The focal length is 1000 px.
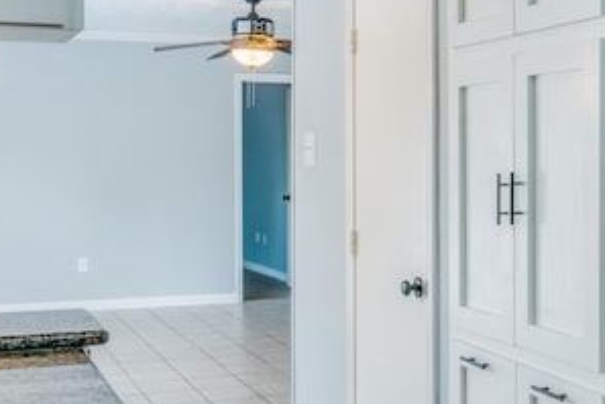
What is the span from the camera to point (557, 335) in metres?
2.34

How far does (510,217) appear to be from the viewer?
2.53 m

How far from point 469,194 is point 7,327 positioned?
4.17 feet

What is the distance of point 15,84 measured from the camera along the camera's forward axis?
8.58 metres

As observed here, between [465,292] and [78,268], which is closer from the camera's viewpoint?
[465,292]

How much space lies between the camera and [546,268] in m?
2.39

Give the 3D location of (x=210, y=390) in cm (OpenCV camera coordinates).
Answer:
(-53, 110, 580)

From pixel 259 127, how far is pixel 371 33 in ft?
29.1

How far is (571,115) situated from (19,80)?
704 centimetres

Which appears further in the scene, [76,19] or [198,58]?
[198,58]

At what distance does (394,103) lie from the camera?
3298 mm

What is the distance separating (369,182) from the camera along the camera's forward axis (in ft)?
11.5

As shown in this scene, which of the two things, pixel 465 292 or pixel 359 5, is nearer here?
pixel 465 292

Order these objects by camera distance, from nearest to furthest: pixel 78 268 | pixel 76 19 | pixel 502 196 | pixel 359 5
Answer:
pixel 76 19 < pixel 502 196 < pixel 359 5 < pixel 78 268

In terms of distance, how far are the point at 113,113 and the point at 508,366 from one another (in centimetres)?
683

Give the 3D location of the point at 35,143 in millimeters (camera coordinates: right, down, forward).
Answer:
(-2307, -501, 8696)

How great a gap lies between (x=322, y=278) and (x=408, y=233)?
2.77ft

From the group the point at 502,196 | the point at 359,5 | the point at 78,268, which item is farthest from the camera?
the point at 78,268

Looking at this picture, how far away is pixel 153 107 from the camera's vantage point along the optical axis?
902cm

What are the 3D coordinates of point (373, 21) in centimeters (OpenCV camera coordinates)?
(25, -62, 345)

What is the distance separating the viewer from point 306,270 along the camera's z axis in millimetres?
4153

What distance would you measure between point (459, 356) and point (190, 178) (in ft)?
21.6

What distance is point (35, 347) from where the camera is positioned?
95.5 inches
